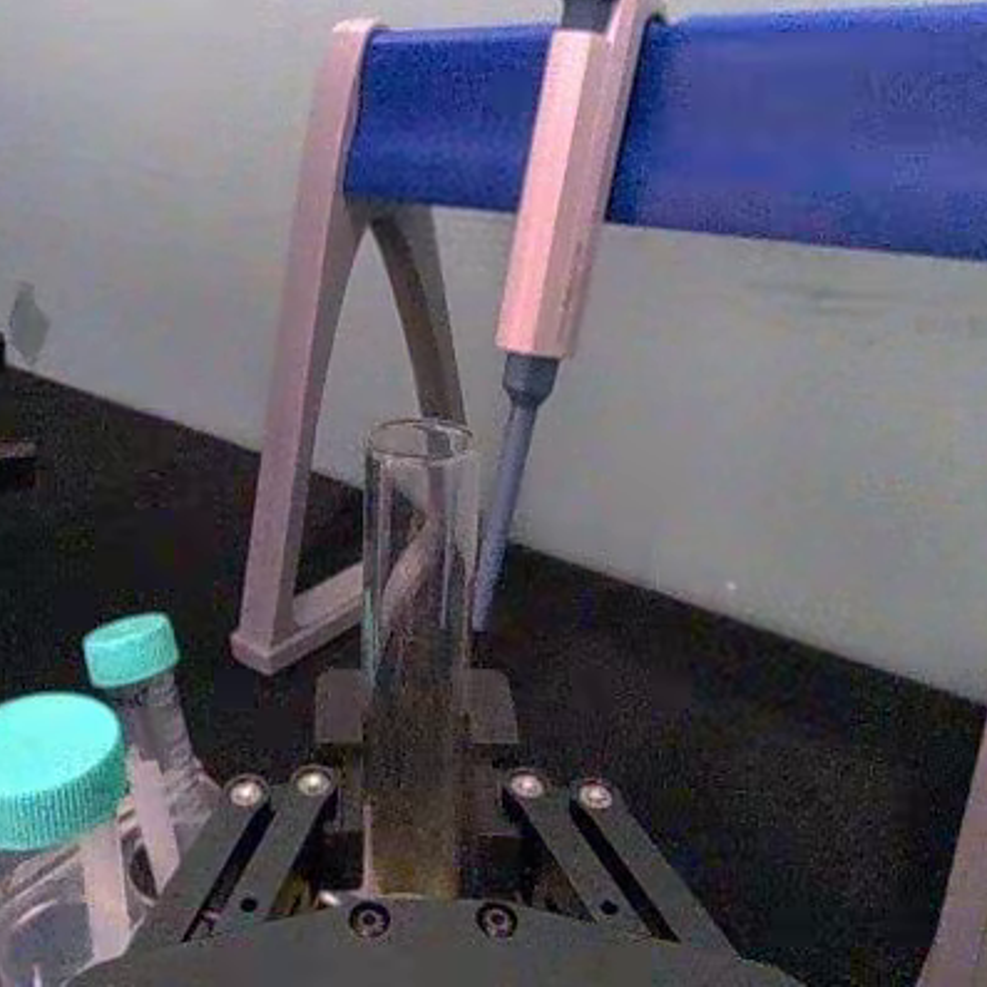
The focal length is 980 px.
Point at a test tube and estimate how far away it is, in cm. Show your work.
Position in the image: (418, 508)
Edges: (364, 657), (468, 657)
Apparent size = 468 − 364 = 104 px
Real size ≈ 1.5 cm
Depth = focal length × real size ÷ apparent size = 980 × 1.5 ÷ 104 = 14.1 cm
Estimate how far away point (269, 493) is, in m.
0.42
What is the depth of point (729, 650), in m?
0.44
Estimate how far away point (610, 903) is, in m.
0.12
